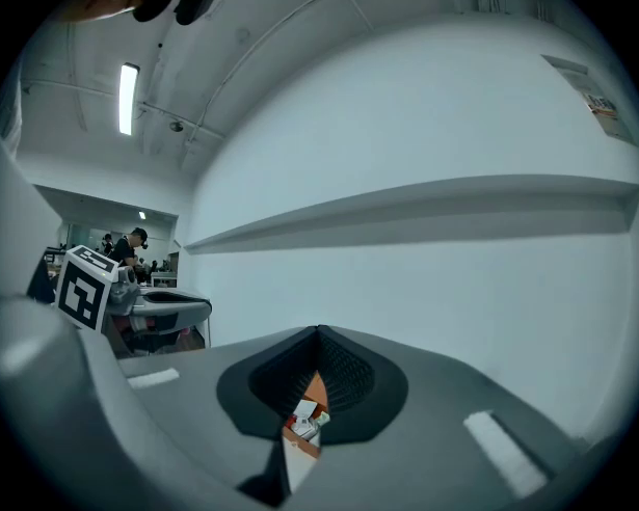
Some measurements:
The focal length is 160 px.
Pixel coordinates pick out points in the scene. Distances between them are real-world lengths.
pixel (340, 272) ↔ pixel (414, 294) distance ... 31.7 centimeters
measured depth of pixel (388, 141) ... 44.0 centimeters
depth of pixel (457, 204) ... 43.4 centimeters
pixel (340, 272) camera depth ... 69.4 centimeters
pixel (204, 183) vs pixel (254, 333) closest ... Pixel (254, 333)
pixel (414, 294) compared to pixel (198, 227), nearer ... Pixel (414, 294)
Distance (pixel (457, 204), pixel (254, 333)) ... 137.9 centimeters
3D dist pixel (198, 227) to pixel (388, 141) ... 222.5 centimeters
